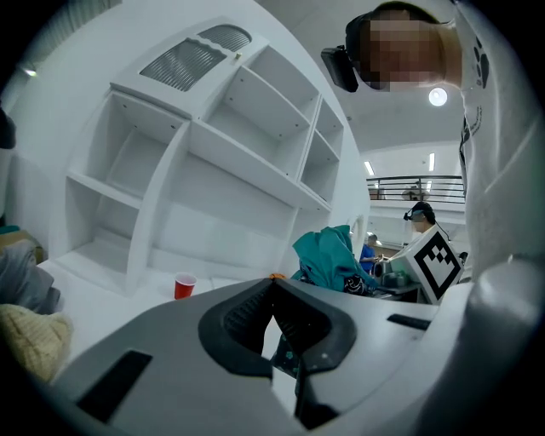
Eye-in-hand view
**Can you tell how far the red cup at x=184, y=285 is from the camera, in cm?**
31.9 cm.

**I'm trying to tell which is farther from the camera, point x=369, y=186 or point x=272, y=192.**
Point x=369, y=186.

**Estimate the camera's range to point x=386, y=201. I need it in cm.**
316.0 cm.

